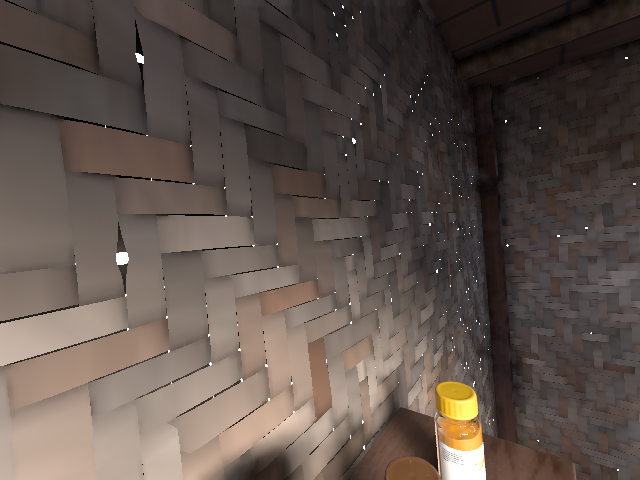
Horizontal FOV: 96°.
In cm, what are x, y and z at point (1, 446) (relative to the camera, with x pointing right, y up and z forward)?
(-14.3, -9.3, 12.9)

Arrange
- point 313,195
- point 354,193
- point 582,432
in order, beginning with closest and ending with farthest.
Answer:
1. point 313,195
2. point 354,193
3. point 582,432

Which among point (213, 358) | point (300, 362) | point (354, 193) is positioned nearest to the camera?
point (213, 358)

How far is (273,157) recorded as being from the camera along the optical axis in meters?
0.27

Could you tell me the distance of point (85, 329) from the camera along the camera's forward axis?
15.5cm

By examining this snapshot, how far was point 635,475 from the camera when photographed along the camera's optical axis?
3.177 ft

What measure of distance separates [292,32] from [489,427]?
1.36 meters

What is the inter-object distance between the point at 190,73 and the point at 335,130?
0.18 m

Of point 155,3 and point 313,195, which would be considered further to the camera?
point 313,195

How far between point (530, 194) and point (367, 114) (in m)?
0.98

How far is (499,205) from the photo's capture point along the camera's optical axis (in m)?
1.11

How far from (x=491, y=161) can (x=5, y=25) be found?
1273mm

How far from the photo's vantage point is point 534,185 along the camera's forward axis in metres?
1.08

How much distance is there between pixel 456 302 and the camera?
767 millimetres

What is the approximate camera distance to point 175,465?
185mm

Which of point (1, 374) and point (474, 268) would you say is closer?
point (1, 374)

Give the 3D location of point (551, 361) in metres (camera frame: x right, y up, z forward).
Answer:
(0.878, -0.461, 1.085)

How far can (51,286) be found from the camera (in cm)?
14.6

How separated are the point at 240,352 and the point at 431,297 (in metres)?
0.48

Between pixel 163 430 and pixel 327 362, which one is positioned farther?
pixel 327 362

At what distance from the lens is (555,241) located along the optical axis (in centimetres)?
105.0

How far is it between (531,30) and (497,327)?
994 mm

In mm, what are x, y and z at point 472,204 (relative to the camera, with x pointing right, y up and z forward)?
(549, 128, 1029)
